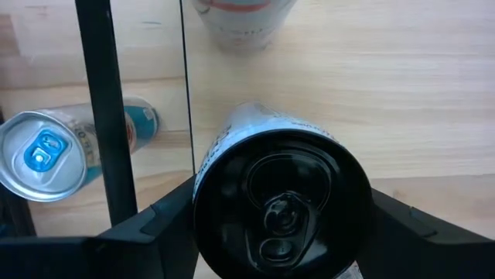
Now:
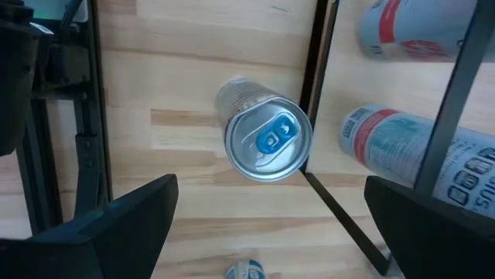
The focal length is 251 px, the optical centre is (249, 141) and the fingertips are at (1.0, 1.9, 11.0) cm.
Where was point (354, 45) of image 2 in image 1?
[211, 43]
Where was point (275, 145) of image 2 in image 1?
[49, 161]
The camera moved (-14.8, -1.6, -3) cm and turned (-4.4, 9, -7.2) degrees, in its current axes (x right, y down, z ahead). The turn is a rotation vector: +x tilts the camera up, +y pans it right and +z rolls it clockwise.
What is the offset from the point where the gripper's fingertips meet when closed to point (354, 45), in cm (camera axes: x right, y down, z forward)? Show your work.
Match in image 1: (211, 43)
Lens distortion: small
Corrected for the turn = (211, 43) rotated by (4.4, -9, 7.2) degrees = (182, 9)
Shift in x = 182 - 354 = -172 px
Pixels from centre = 182 - 249 = -67 px
Depth = (focal length × move right - pixels from centre × move ahead) / shift = (251 × (-14.8) - (-67) × (-3)) / (-172) = (-3714.8 - 201) / (-172) = -3915.8 / (-172) = 22.8 cm
Right of the camera ≈ 9.6 cm
Down from the camera ≈ -8.8 cm
From the fingertips = (right, down, depth) - fingertips = (9.6, -8.8, 22.8) - (1.0, 1.9, 11.0) = (8.6, -10.7, 11.8) cm
Between the fingers? no
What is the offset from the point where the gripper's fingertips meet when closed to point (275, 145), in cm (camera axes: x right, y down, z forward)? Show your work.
Match in image 1: (49, 161)
Lens distortion: small
Corrected for the turn = (49, 161) rotated by (4.4, -9, 7.2) degrees = (-25, 111)
Shift in x = -25 - 275 = -300 px
Pixels from centre = -25 - 249 = -274 px
Depth = (focal length × move right - pixels from centre × move ahead) / shift = (251 × (-14.8) - (-274) × (-3)) / (-300) = (-3714.8 - 822) / (-300) = -4536.8 / (-300) = 15.1 cm
Right of the camera = (x - centre x) × depth / focal length = (275 - 249) × 15.1 / 251 = 1.6 cm
Down from the camera = (y - centre y) × depth / focal length = (145 - 141) × 15.1 / 251 = 0.2 cm
From the fingertips = (right, down, depth) - fingertips = (1.6, 0.2, 15.1) - (1.0, 1.9, 11.0) = (0.6, -1.7, 4.1) cm
Between the fingers? no
